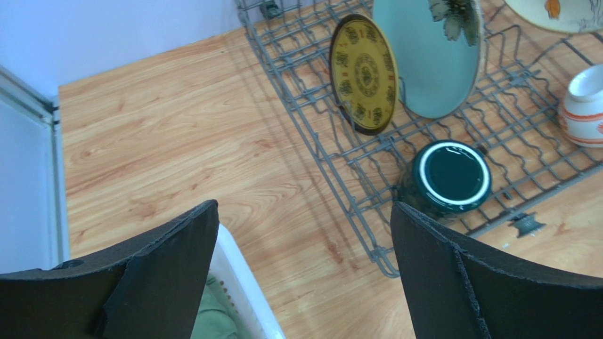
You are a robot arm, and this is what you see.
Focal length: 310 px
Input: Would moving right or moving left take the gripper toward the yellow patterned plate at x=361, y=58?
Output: right
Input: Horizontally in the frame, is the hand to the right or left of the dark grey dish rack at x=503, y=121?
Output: left
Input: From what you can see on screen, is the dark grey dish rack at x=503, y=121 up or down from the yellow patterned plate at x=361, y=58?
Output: down
